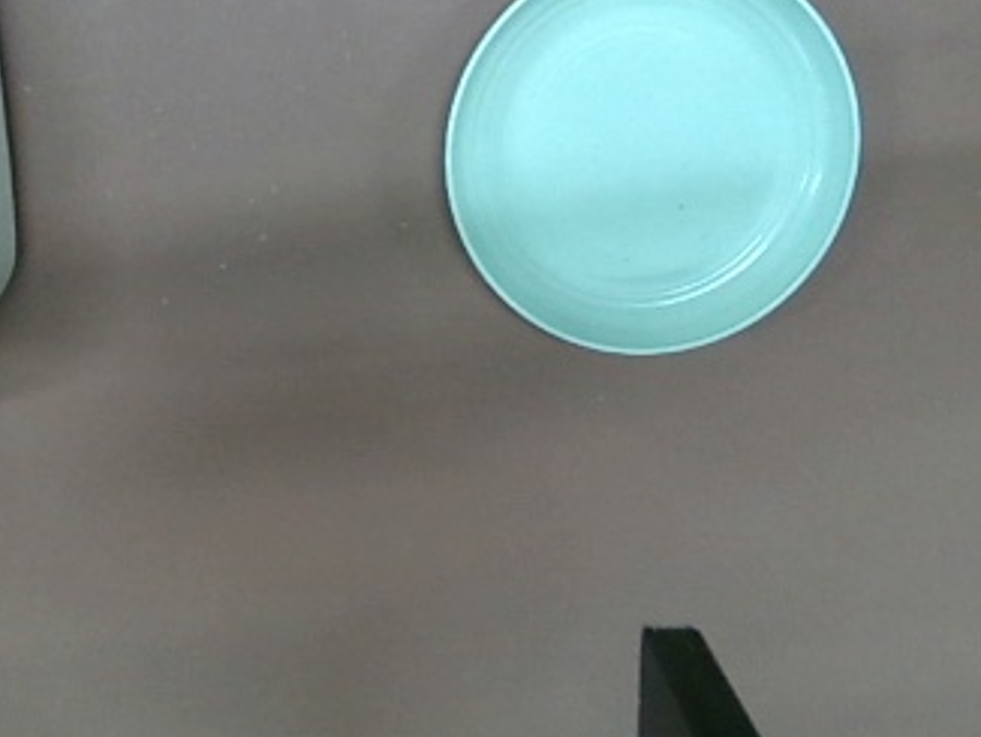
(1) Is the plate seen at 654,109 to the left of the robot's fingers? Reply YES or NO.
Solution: NO.
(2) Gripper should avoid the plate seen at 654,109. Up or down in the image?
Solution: down
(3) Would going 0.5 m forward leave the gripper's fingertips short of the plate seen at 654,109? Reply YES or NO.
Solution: NO.
